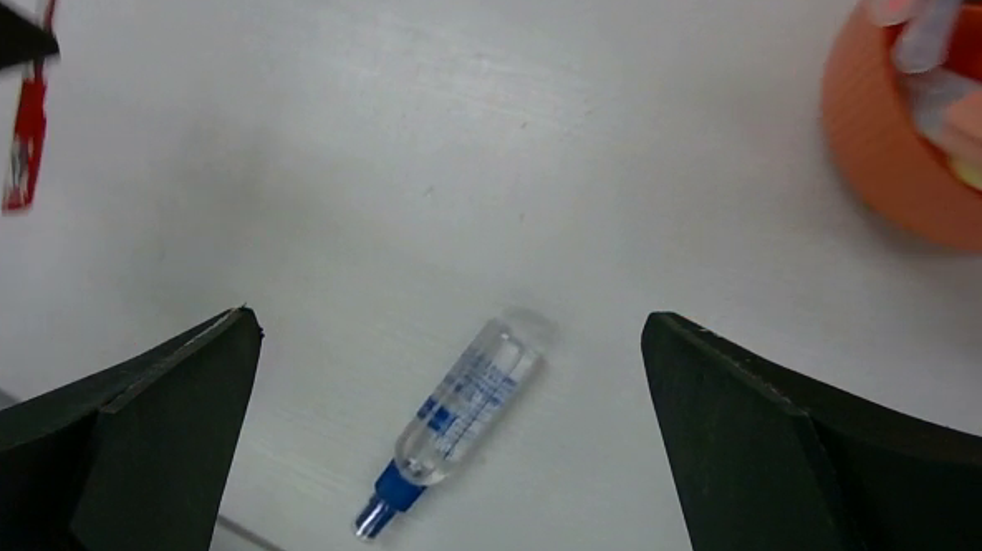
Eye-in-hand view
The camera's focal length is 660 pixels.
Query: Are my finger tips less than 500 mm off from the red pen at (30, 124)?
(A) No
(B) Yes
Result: B
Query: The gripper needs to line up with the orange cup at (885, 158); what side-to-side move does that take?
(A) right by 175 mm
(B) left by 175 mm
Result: A
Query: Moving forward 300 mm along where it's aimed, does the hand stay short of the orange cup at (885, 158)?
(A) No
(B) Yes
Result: A
